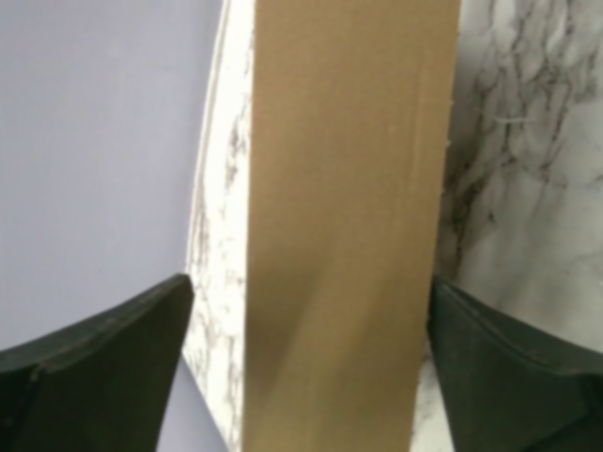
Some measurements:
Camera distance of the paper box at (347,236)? The camera sees the paper box at (347,236) at a depth of 0.129 metres.
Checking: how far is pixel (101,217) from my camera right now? In camera coordinates, pixel (101,217) has a depth of 0.584 metres.
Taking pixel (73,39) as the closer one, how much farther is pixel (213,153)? The depth of pixel (213,153) exceeds that of pixel (73,39) by 0.094 metres.
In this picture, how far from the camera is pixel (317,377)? Measured from the camera, pixel (317,377) is 0.136 metres away.
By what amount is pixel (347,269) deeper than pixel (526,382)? The difference in camera distance, pixel (347,269) minus pixel (526,382), is 0.059 metres.
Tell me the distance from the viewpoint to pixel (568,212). Looking through the camera, pixel (568,212) is about 0.201 metres away.
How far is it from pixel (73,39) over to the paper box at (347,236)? Pixel (73,39) and the paper box at (347,236) sit about 0.481 metres from each other.
